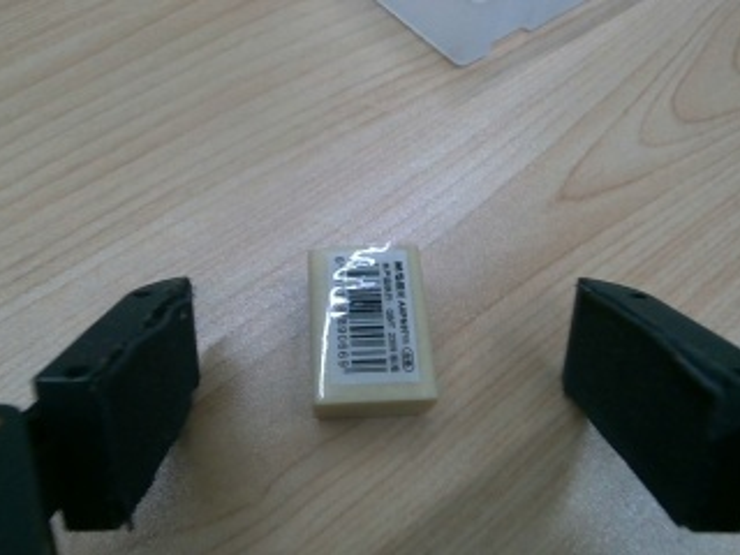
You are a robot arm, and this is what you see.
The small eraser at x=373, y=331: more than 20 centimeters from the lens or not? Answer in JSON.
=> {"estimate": false}
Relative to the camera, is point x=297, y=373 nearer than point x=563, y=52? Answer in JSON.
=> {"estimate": true}
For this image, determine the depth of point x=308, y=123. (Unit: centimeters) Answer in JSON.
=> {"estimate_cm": 13.5}
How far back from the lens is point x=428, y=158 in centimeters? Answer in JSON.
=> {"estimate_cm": 13.2}
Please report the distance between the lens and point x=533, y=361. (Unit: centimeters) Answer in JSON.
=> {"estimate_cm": 10.8}
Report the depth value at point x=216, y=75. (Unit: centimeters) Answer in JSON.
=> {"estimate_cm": 14.2}
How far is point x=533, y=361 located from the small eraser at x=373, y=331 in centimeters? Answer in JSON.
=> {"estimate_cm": 3.7}
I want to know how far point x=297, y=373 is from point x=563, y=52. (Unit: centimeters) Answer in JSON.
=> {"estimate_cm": 12.5}
